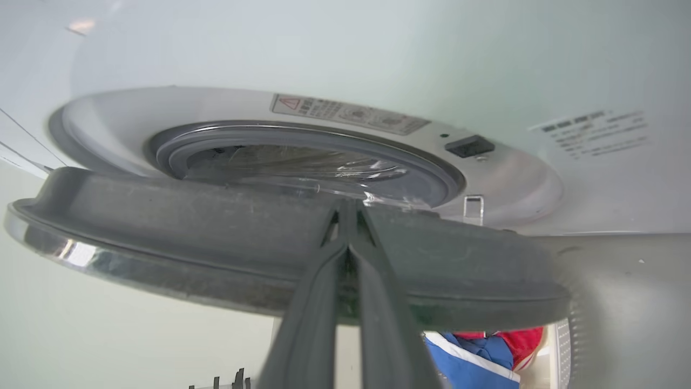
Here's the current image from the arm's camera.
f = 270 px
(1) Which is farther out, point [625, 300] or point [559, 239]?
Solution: Point [559, 239].
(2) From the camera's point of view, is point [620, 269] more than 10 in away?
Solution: Yes.
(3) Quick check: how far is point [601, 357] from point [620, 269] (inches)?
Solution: 6.1 in.
